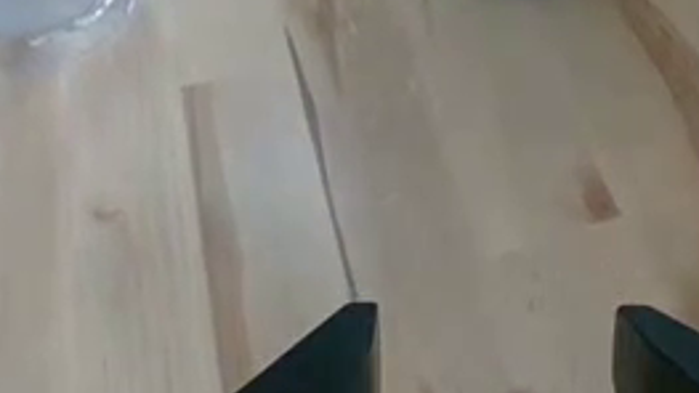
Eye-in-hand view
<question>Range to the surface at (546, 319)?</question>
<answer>About 255 mm.</answer>
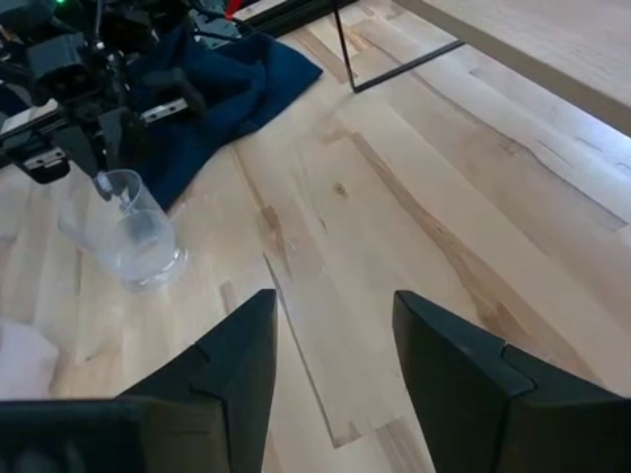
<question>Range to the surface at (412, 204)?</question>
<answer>About 351 mm.</answer>
